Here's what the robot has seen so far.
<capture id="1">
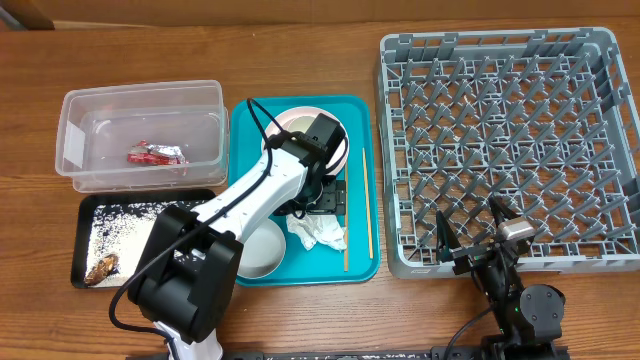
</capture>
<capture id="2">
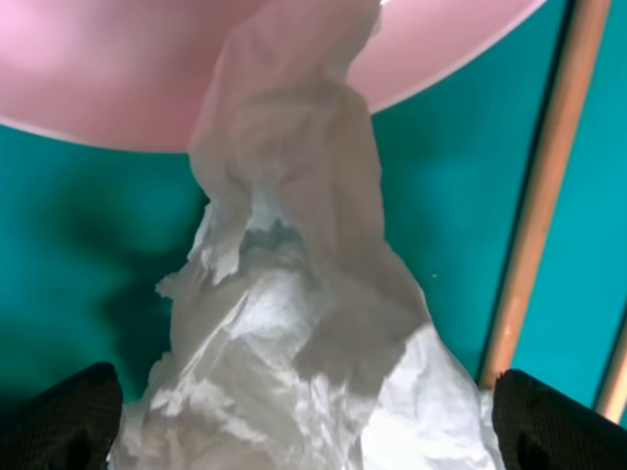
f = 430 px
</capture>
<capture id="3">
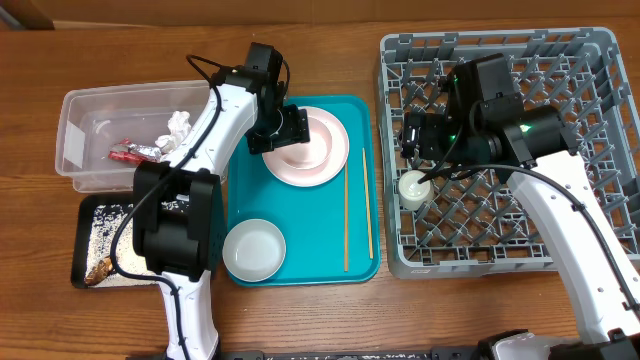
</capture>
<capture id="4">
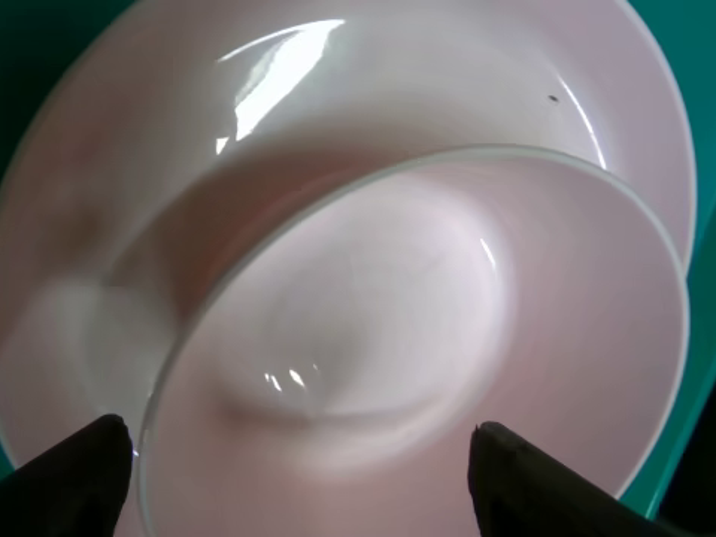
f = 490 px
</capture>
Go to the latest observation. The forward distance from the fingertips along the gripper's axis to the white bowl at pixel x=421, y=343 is 54 mm.
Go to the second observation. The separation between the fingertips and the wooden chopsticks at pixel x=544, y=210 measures 78 mm.
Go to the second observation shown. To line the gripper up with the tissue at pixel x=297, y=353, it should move 2 mm to the left and 10 mm up.
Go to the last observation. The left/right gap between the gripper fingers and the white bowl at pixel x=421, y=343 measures 38 mm to the right.
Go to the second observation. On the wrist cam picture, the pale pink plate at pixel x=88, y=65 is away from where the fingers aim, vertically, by 66 mm up.
